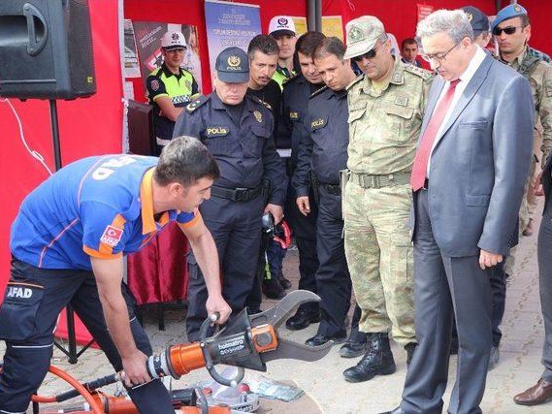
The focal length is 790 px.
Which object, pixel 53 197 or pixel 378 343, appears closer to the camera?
pixel 53 197

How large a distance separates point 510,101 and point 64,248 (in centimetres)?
191

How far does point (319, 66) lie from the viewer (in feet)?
15.4

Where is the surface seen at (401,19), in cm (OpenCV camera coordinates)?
(161, -240, 1017)

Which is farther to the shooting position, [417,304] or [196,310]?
[196,310]

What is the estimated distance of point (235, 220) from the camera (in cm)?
477

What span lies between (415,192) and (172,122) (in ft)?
9.29

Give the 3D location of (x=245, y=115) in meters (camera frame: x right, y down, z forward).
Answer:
(-0.18, -0.55, 4.81)

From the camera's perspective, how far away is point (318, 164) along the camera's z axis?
482cm

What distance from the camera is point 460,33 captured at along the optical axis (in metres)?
3.35

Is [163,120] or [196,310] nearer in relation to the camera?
[196,310]

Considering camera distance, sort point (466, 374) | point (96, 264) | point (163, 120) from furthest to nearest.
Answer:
point (163, 120)
point (466, 374)
point (96, 264)

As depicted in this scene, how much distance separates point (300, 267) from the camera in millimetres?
5564

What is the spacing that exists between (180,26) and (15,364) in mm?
4088

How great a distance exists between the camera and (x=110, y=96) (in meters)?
4.72

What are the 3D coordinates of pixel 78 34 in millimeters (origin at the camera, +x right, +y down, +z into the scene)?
(-1071, -934, 4315)

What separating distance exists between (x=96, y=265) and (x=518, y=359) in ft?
9.18

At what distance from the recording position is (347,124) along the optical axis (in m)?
4.66

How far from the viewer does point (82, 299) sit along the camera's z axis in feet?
11.5

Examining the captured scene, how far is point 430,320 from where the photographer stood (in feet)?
11.9

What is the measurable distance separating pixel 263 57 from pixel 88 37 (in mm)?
1217

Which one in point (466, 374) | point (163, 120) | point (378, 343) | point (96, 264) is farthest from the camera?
point (163, 120)

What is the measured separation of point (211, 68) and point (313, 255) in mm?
2348
